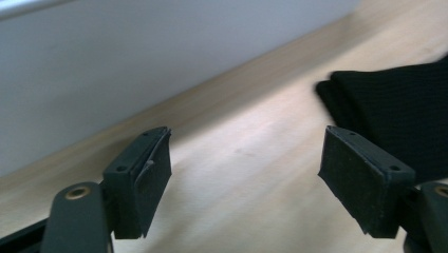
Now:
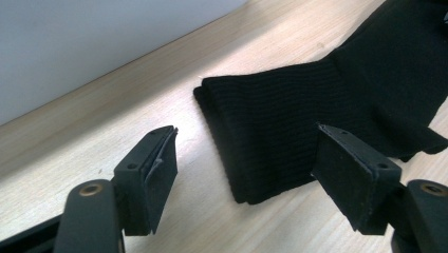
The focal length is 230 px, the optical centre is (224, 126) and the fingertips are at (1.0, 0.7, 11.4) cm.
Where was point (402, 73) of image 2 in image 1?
out of view
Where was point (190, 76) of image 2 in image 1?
[306, 74]
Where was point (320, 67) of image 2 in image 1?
[439, 68]
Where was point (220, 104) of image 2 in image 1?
[354, 95]
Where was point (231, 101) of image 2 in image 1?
[364, 93]
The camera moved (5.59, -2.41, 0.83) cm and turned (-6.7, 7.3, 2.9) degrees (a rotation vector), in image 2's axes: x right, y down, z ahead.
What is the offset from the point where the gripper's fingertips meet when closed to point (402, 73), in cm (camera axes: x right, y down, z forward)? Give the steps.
In image 1: out of view, so can't triangulate
Depth ≈ 17.4 cm
Right of the camera ≈ 13.6 cm
Down from the camera ≈ -4.1 cm
Offset = (right, down, depth) − fingertips = (13.6, -4.1, 17.4) − (1.0, 0.7, 11.4) = (12.6, -4.8, 6.0) cm
Is that point where the fingertips would close? no
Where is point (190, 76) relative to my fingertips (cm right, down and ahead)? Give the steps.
In image 1: (306, 74)
Lens distortion: small
With the camera's turn undone = (306, 74) rotated by (6.7, -7.3, -2.9) degrees = (273, 44)
Shift in x = 273 − 190 = 83 px
Pixels from centre = 273 − 224 = 49 px
Depth = (focal length × move right − pixels from centre × move ahead) / shift = (230 × 5.59 − 49 × 0.83) / 83 = (1285.7 − 40.67) / 83 = 1245.03 / 83 = 15.0 cm
Right of the camera = (x − centre x) × depth / focal length = (190 − 224) × 15.0 / 230 = -2.2 cm
Down from the camera = (y − centre y) × depth / focal length = (76 − 126) × 15.0 / 230 = -3.3 cm
Offset = (right, down, depth) − fingertips = (-2.2, -3.3, 15.0) − (1.0, 0.7, 11.4) = (-3.2, -4.0, 3.6) cm
Is that point where the fingertips would close? no
